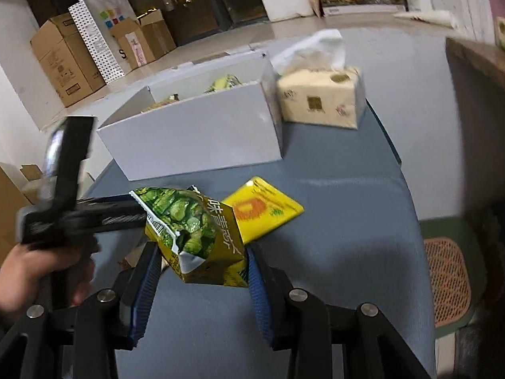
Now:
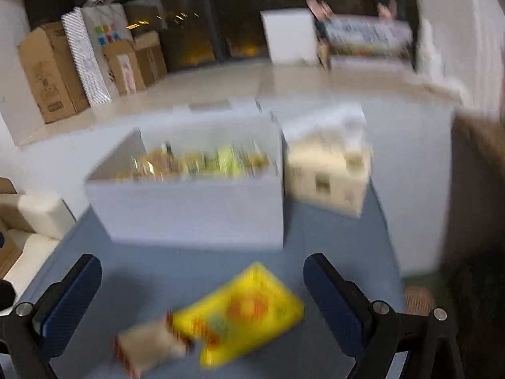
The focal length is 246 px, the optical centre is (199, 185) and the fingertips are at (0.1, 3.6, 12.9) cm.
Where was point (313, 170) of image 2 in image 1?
[303, 90]
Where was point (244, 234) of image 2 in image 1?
[242, 148]
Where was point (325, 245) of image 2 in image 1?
[323, 153]
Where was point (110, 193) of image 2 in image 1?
[119, 127]
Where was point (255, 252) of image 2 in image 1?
[256, 165]
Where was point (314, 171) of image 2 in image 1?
[304, 91]
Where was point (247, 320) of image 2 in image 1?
[246, 215]
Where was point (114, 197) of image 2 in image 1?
[124, 132]
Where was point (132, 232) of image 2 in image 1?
[145, 166]
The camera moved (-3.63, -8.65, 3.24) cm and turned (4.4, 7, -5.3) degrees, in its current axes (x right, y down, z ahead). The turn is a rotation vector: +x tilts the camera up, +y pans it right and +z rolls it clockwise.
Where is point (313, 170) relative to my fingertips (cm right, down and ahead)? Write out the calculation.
Same point in image 1: (303, 90)
Lens distortion: too large to triangulate
Depth: about 33.1 cm
Right of the camera: about 16.6 cm
Down from the camera: about -2.3 cm
From the fingertips = (right, down, depth) - fingertips = (16.6, -2.3, 33.1) - (0.1, 3.6, 12.9) = (16.5, -5.9, 20.2) cm
Between the fingers? no
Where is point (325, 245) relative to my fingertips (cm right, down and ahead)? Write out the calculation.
Same point in image 1: (323, 153)
Lens distortion: too large to triangulate
Depth: about 29.4 cm
Right of the camera: about 17.0 cm
Down from the camera: about 8.1 cm
From the fingertips = (right, down, depth) - fingertips = (17.0, 8.1, 29.4) - (0.1, 3.6, 12.9) = (16.9, 4.5, 16.5) cm
Between the fingers? no
